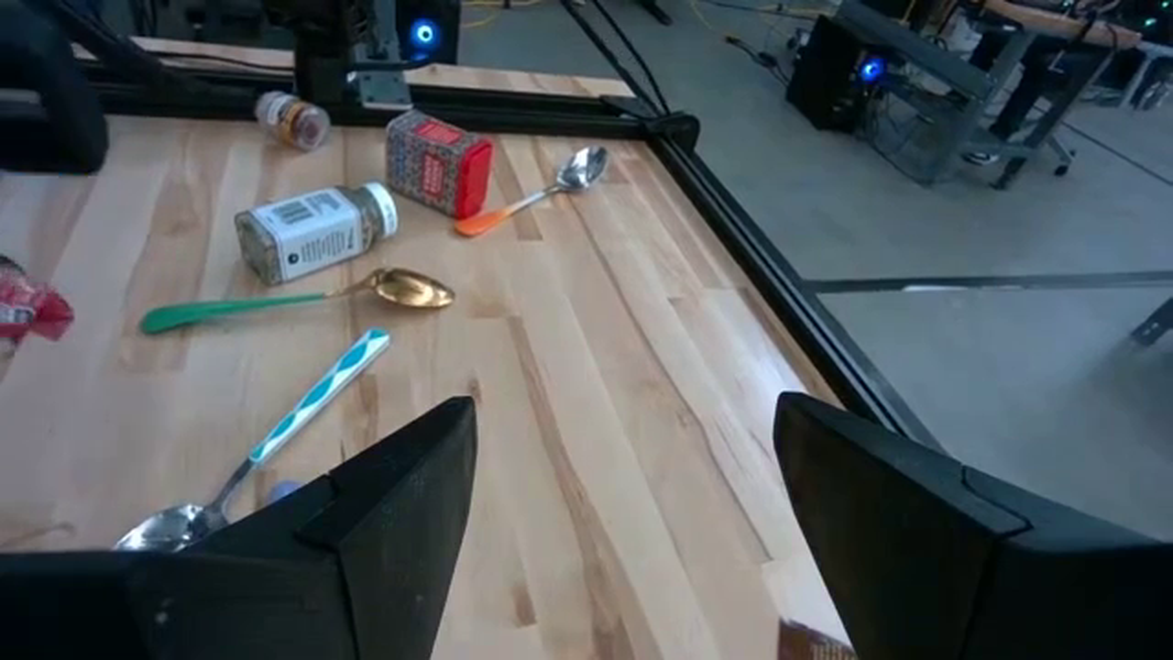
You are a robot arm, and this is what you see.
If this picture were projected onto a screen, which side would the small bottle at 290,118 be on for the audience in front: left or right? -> left
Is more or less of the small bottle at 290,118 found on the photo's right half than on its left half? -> less
